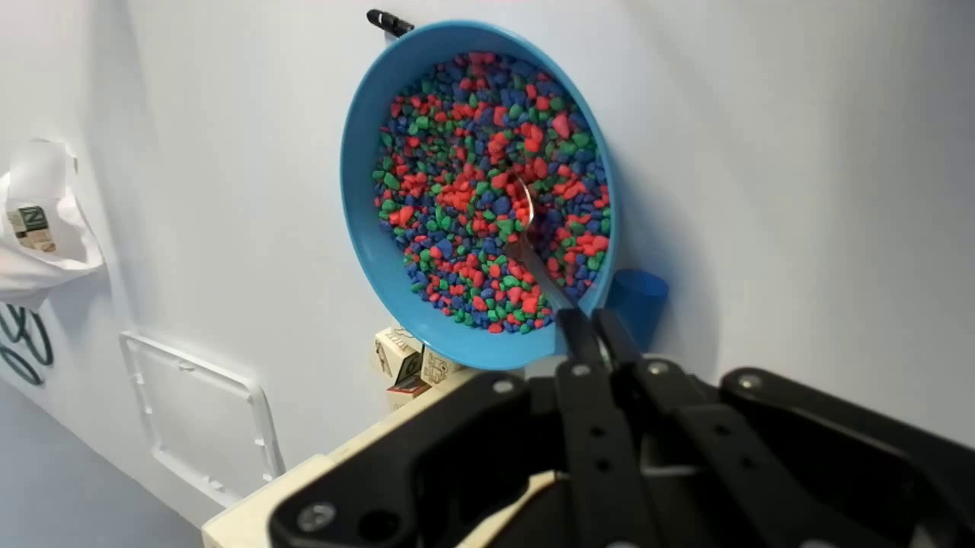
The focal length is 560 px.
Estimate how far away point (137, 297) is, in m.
0.76
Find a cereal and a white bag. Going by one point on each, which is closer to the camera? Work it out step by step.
Cereal: at (457, 221), depth ≈ 32.9 cm
White bag: at (52, 252), depth ≈ 79.2 cm
Compare the depths: 32.9 < 79.2
Closer to the camera: cereal
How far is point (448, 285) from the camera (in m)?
0.34
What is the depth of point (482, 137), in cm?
30.0
